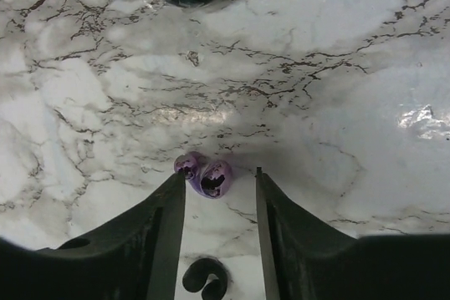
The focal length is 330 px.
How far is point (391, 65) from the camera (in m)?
0.123
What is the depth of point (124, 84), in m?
0.163
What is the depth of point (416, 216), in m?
0.143
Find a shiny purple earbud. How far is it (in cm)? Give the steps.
Pixel: (213, 182)
Edges: (174, 166), (230, 183)
Size in pixels = sqrt((230 - 174)^2 + (183 - 166)^2) = 59 px
Real size ≈ 3.0 cm
Depth = focal length * real size / size in pixels = 330 * 3.0 / 59 = 16.8 cm
